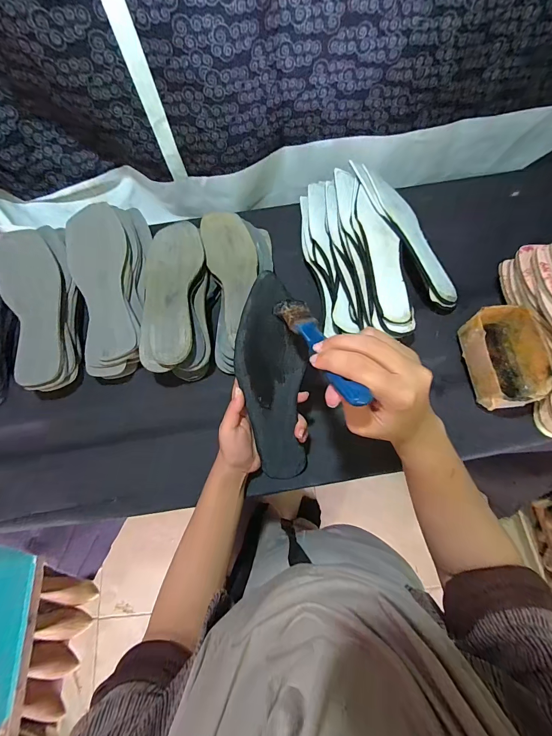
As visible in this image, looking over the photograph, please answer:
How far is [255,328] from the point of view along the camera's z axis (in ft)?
1.132

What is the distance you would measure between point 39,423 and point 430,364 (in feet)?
1.914

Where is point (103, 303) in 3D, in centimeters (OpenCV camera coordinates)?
(-25.3, -9.5, 47.9)

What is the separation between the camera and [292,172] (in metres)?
0.741

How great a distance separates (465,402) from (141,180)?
0.771 metres

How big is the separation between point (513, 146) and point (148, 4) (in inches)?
30.43

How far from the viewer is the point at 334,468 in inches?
17.40

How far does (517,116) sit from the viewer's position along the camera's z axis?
69.3 cm

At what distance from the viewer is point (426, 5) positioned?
1.652 ft

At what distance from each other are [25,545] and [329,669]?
27.48 inches

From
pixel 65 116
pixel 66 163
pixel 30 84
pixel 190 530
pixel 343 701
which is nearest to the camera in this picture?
pixel 343 701

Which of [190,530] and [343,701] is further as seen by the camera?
[190,530]

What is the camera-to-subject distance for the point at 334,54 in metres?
0.551

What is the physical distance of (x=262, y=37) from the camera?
0.502m

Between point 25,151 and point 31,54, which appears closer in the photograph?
point 31,54

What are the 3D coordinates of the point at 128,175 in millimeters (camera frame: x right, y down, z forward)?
(-318, -416, 707)

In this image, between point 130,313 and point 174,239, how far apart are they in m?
0.135

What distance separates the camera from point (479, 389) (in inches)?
17.16

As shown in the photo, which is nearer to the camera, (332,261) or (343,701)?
(343,701)

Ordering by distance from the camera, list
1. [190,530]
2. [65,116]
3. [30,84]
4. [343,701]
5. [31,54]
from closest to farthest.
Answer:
[343,701]
[190,530]
[31,54]
[30,84]
[65,116]

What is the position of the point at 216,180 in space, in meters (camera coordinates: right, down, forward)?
(-0.124, -0.391, 0.684)

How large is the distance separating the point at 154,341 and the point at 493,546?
0.423 m

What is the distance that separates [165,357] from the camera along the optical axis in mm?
425
